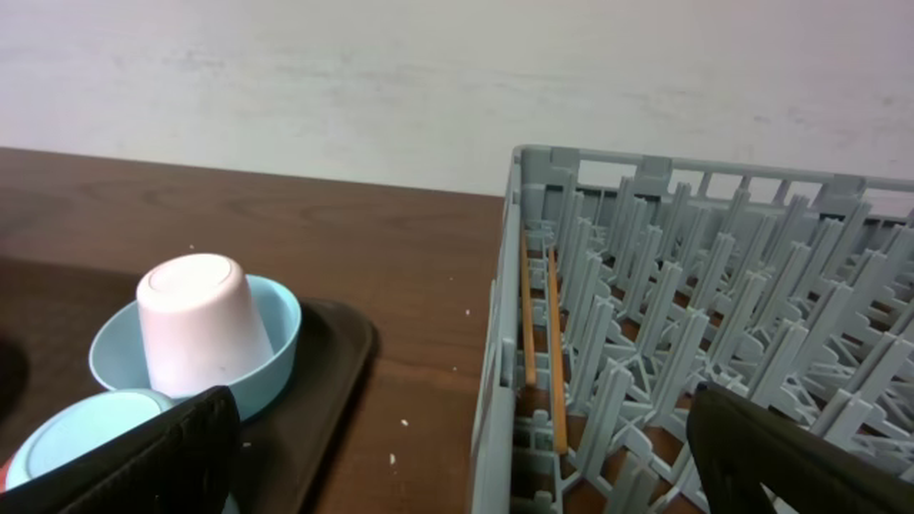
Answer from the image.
[request] Suppose a robot drags the white cup a little to the left. Relative to the image, is that toward the centre or away from the centre?
Options: toward the centre | away from the centre
[reply] away from the centre
[request] If the gripper needs to reach the white cup, does it go right or left from the camera's viewpoint?
Options: left | right
[reply] left
